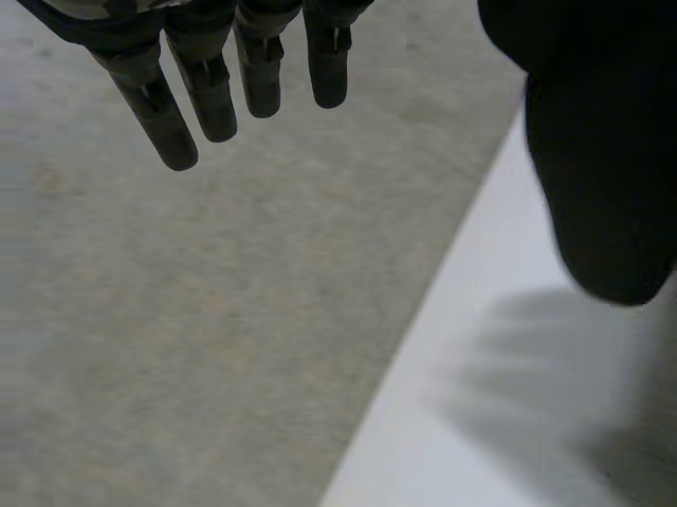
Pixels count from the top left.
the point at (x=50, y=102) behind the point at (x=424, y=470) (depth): 18.9 centimeters
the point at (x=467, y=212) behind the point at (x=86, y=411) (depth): 7.1 centimeters
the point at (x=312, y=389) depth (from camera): 43.5 centimeters
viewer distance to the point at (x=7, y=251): 41.5 centimeters
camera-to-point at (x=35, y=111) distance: 43.4 centimeters
